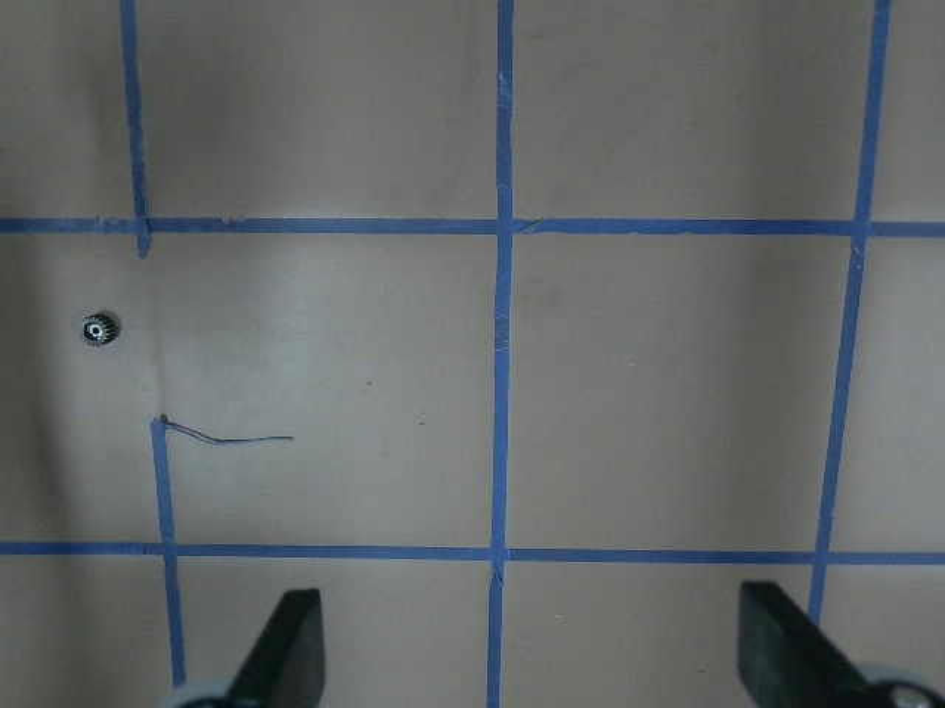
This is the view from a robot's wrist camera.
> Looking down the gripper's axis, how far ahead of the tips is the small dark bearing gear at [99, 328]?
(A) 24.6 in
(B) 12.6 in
B
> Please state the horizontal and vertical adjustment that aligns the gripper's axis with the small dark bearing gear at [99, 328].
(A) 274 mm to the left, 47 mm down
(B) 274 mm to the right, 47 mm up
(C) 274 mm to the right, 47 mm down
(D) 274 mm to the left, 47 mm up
D
